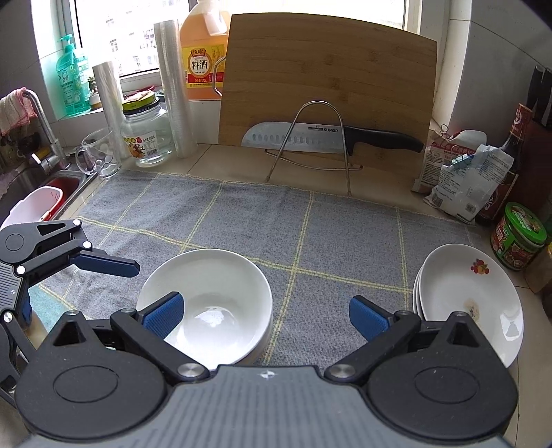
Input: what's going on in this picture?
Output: a black robot gripper is over a kitchen counter with white plates on a grey mat, and a knife, a wooden board, jars and bottles sit around the edges.
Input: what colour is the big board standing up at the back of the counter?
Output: brown
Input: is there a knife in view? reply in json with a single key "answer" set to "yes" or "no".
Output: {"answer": "yes"}
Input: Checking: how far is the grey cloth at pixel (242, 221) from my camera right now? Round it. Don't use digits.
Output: Thirty-eight centimetres
